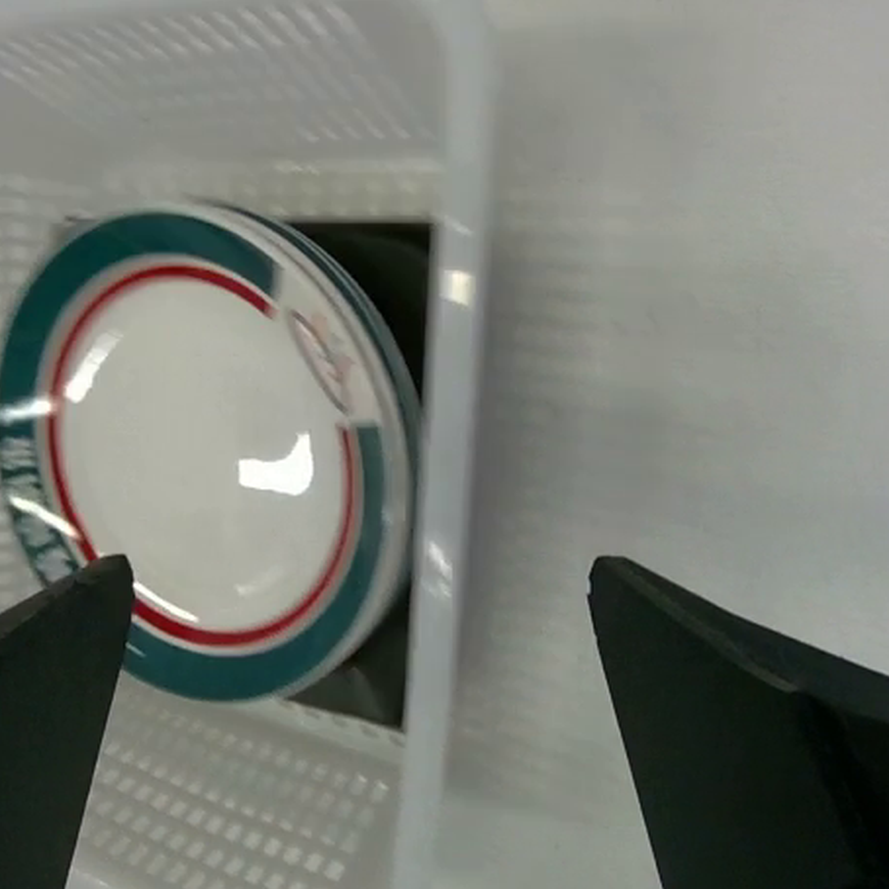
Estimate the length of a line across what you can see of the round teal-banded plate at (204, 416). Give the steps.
True size ≈ 19.8 cm
Edge pixels: (189, 696), (217, 209)
Size in the image = √((217 - 189)² + (696 - 209)²) = 488 px
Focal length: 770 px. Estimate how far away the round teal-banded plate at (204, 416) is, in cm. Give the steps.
Depth = focal length × true size / size in the image = 770 × 19.8 / 488 = 31.2 cm
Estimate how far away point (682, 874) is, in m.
0.11
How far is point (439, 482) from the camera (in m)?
0.22
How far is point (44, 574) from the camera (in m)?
0.35
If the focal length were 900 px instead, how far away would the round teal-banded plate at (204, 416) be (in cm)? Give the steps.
Depth = focal length × true size / size in the image = 900 × 19.8 / 488 = 36.5 cm
